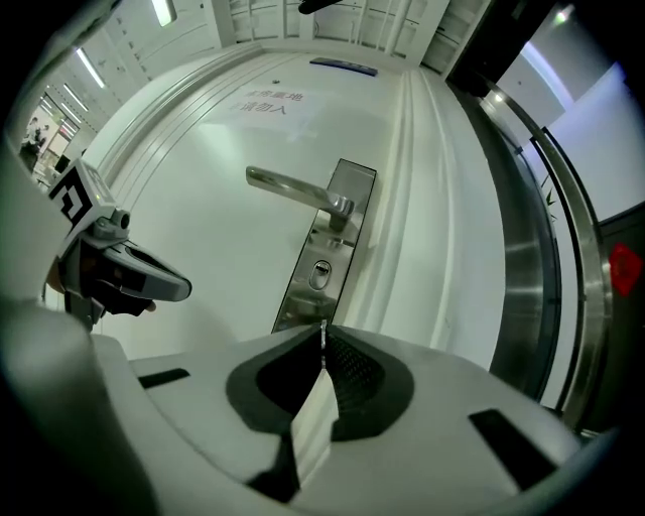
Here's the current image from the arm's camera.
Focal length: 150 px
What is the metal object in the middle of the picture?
A door handle with a lock
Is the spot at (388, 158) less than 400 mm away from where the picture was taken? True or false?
true
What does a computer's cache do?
It keeps often-used data close at hand so it can be reached faster.
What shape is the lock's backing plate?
It is a long, narrow rectangle.
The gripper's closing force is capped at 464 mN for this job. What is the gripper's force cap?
The gripper's closing force is capped at 464 mN.
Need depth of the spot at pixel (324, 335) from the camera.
99 mm
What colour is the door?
The door is white.
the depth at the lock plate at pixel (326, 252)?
199 mm
